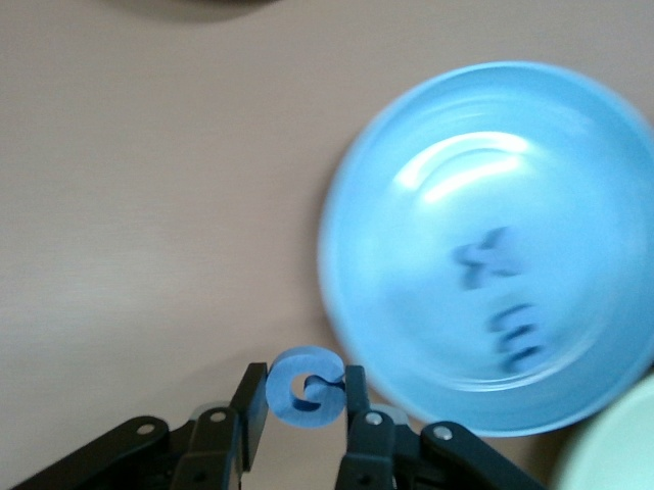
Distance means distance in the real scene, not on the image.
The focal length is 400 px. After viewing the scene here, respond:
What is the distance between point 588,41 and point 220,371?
0.290 meters

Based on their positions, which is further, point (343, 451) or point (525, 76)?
point (343, 451)

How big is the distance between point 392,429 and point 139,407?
16.8 centimetres

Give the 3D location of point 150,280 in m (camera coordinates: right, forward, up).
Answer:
(-0.099, 0.218, -0.017)

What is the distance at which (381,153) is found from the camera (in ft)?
0.679

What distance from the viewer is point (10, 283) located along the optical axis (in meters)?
0.212

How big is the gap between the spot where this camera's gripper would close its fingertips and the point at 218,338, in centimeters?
8.0

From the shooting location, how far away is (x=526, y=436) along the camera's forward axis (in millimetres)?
240

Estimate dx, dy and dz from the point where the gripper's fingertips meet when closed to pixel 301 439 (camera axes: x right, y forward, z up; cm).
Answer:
(-0.6, 6.5, -4.8)

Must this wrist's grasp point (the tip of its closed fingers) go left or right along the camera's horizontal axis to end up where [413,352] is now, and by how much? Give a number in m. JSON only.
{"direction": "right", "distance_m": 0.057}

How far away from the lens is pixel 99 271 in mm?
216

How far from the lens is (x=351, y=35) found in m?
0.223

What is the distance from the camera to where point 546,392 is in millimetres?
222

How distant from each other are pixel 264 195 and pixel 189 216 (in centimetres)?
4.3

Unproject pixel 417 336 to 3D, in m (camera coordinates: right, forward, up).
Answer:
(0.049, 0.223, -0.049)

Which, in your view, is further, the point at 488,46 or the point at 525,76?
the point at 488,46

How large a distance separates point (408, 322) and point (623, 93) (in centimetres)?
19.0

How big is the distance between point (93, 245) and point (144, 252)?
28 millimetres

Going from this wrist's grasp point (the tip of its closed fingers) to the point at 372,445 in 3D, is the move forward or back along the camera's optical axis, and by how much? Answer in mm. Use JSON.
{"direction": "back", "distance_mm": 58}

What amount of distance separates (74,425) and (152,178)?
144mm

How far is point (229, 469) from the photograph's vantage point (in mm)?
93

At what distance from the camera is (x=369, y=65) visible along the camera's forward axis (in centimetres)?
22.4

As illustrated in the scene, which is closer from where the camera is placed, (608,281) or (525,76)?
(525,76)

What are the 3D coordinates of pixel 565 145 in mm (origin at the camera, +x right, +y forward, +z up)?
(136, 227, 60)

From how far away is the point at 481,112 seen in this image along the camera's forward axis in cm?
22.1
